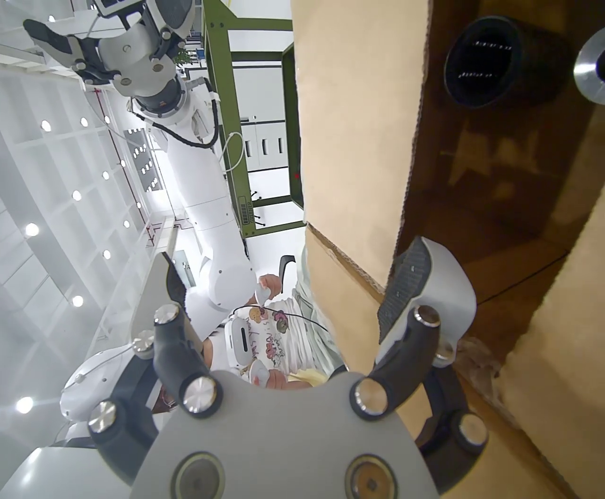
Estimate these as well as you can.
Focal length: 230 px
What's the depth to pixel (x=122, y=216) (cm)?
615.4 cm.
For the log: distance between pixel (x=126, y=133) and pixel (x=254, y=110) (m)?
6.722 m.
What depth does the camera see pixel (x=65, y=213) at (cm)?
445.3 cm.
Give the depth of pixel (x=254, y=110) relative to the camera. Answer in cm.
147.5 cm.
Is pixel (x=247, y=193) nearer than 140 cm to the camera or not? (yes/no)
Yes.
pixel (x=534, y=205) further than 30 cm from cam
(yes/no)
No.
